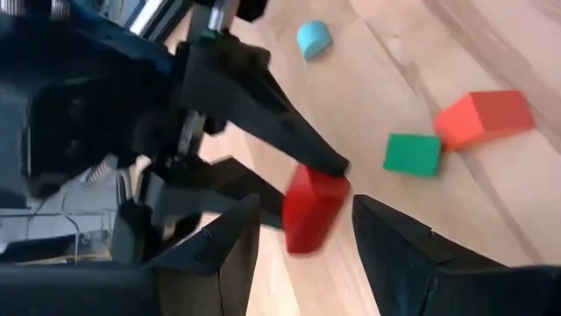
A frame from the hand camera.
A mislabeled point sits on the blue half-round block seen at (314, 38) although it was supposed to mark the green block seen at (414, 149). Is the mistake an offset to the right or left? left
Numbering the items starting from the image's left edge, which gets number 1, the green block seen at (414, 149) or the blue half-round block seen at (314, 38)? the blue half-round block
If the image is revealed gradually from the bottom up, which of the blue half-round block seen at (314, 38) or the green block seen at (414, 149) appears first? the green block
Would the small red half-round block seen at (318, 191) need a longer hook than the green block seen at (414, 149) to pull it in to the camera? no
